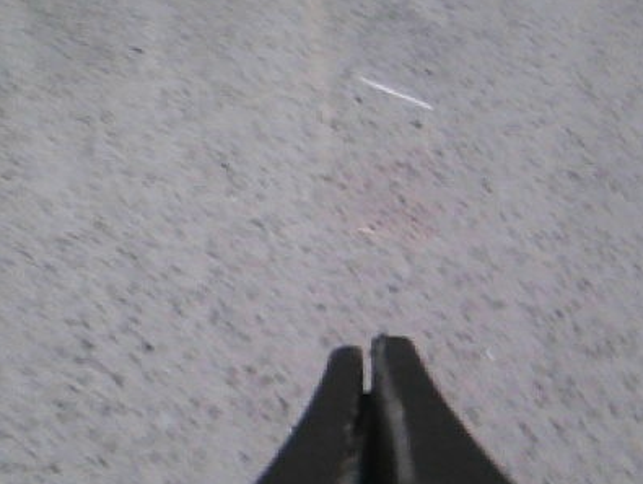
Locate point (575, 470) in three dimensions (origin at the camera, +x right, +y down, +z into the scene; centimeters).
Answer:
(5.5, 4.9, 17.8)

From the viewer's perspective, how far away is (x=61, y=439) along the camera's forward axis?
0.19 m

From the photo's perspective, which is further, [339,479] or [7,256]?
[7,256]

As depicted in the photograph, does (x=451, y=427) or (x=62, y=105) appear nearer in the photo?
(x=451, y=427)

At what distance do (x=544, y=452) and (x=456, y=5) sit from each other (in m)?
0.23

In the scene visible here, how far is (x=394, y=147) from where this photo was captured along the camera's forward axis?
0.885 feet

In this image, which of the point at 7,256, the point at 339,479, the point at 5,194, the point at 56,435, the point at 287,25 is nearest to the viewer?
the point at 339,479

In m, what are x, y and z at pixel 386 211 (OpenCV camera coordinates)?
(0.020, -0.009, 0.245)

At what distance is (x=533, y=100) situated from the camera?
0.938 ft

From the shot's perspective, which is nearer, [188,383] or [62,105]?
[188,383]

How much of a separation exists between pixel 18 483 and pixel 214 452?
42 mm

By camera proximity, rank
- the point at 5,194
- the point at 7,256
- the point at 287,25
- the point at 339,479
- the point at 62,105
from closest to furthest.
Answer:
1. the point at 339,479
2. the point at 7,256
3. the point at 5,194
4. the point at 62,105
5. the point at 287,25

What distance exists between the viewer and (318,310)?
21.4 cm

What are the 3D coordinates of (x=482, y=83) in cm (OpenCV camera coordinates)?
(6.1, -5.9, 29.7)

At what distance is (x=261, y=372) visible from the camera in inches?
7.89

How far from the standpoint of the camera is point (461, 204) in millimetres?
244

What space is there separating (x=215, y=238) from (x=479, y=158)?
0.09 metres

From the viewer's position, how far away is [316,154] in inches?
10.52

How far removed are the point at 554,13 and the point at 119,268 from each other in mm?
218

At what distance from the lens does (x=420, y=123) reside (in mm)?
280

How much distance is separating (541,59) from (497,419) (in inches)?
6.75

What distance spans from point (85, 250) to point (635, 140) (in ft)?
0.59

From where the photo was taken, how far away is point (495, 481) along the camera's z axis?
0.08 meters
